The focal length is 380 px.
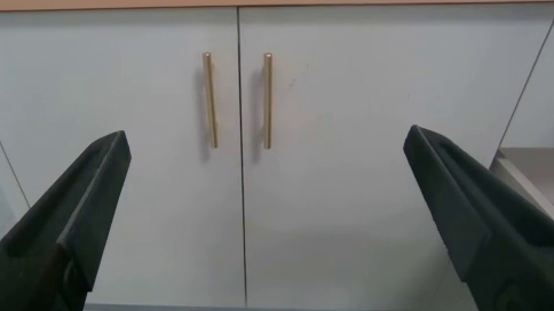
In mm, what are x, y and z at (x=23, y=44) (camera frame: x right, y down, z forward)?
(-341, -151, 467)

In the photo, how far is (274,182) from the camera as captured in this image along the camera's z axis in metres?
0.62

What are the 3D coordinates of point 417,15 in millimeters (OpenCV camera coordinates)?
(171, -173, 474)

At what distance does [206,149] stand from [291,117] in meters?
0.14

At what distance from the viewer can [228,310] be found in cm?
89.4

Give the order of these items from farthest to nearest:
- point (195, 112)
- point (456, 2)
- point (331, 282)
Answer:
point (331, 282) > point (195, 112) > point (456, 2)

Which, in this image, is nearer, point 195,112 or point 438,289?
point 195,112

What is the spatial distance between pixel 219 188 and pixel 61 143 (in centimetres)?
26.3

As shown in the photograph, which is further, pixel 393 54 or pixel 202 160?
pixel 202 160

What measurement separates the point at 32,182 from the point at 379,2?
0.61 metres

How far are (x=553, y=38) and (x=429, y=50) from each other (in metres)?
0.15

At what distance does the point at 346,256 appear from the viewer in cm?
73.3

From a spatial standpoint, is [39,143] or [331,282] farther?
[331,282]

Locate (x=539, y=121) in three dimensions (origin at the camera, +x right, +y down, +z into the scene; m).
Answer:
(0.381, -0.049, 0.575)

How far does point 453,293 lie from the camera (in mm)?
807

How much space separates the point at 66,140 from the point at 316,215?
1.426 ft

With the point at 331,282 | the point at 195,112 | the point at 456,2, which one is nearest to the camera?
the point at 456,2

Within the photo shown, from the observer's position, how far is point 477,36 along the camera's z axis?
49.4 cm

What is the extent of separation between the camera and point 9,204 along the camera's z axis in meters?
0.62

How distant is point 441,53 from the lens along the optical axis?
0.51 metres

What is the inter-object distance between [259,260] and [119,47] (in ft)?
1.54

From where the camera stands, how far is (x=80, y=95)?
1.683 ft

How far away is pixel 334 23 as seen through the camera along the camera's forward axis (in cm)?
47.5
